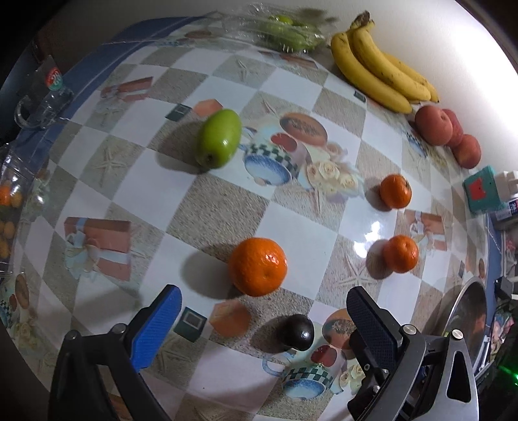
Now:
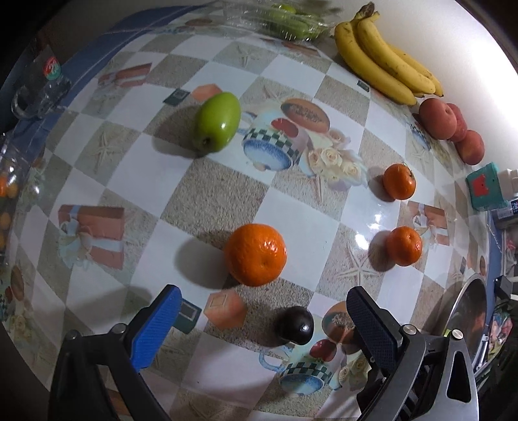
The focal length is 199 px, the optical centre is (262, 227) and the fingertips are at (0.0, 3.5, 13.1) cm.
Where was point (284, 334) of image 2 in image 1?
[286, 341]
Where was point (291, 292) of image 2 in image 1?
[292, 301]
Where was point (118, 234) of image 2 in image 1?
[125, 247]
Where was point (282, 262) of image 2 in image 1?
[283, 273]
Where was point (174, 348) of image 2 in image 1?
[180, 356]
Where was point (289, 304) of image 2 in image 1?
[290, 312]
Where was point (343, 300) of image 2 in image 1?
[342, 306]
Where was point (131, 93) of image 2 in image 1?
[134, 107]
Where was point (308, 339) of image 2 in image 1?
[309, 345]
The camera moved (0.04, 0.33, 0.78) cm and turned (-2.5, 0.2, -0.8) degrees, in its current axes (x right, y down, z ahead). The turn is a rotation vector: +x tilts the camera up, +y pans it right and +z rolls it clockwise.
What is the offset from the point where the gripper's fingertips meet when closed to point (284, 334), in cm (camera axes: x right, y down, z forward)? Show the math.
Match in image 1: (286, 341)
Lens distortion: too large to triangulate
Depth ≈ 11.9 cm
Right of the camera ≈ 1.5 cm
Down from the camera ≈ 7.1 cm
From the fingertips = (right, down, depth) − fingertips = (1.5, 7.1, 11.9) − (0.0, 3.5, 13.1) = (1.5, 3.6, -1.2) cm
Between the fingers? no
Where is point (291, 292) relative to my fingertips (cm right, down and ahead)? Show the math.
Match in image 1: (292, 301)
Lens distortion: small
With the camera's turn undone = (292, 301) rotated by (2.5, -0.2, 0.8) degrees = (290, 292)
Parallax in x = 290 − 291 = -1 px, too small to triangulate
Depth ≈ 14.5 cm
Right of the camera ≈ 2.3 cm
Down from the camera ≈ 5.0 cm
From the fingertips = (right, down, depth) − fingertips = (2.3, 5.0, 14.5) − (0.0, 3.5, 13.1) = (2.3, 1.5, 1.4) cm
Between the fingers? maybe
